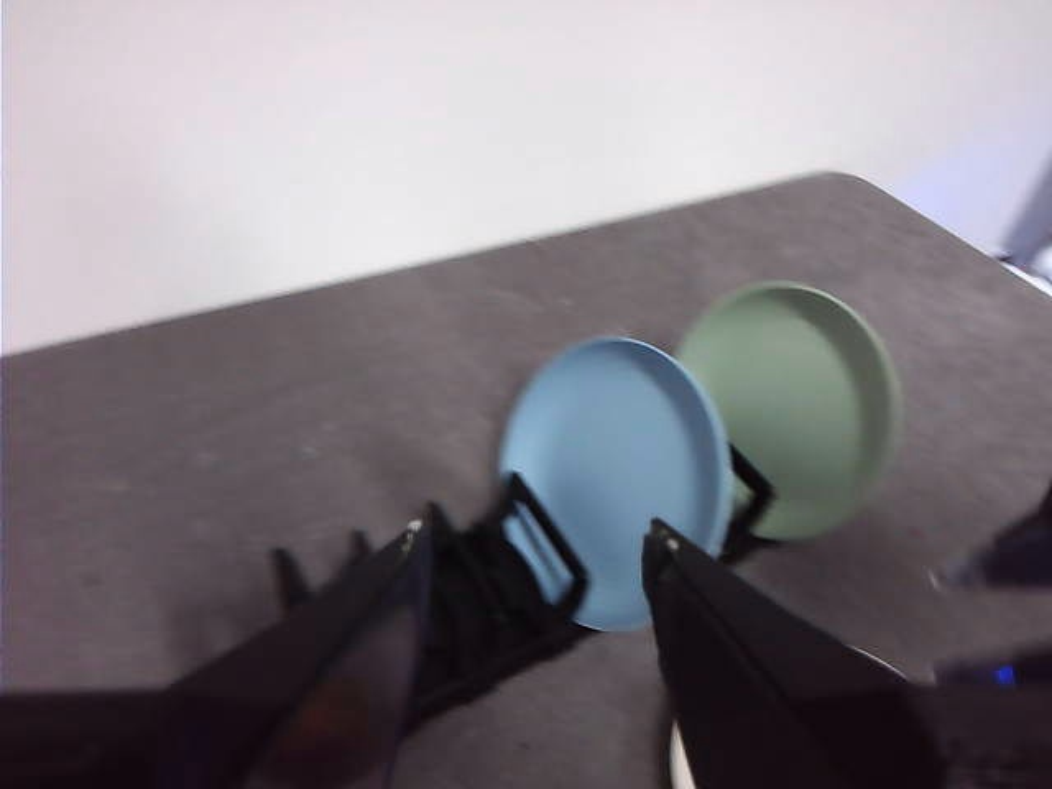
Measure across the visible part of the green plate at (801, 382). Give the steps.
Actual size ≈ 18.7 cm
Edge pixels: (753, 286), (851, 512)
Size in pixels = √((851 − 753)² + (512 − 286)²) = 246 px
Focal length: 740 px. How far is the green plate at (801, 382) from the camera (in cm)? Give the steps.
Distance from the camera = focal length × actual size ÷ size in pixels = 740 × 18.7 ÷ 246 = 56.3 cm
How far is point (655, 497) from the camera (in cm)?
50.6
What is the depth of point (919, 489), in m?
0.68
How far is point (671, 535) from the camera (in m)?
0.12
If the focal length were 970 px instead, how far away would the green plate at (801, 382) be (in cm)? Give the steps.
Distance from the camera = focal length × actual size ÷ size in pixels = 970 × 18.7 ÷ 246 = 73.7 cm
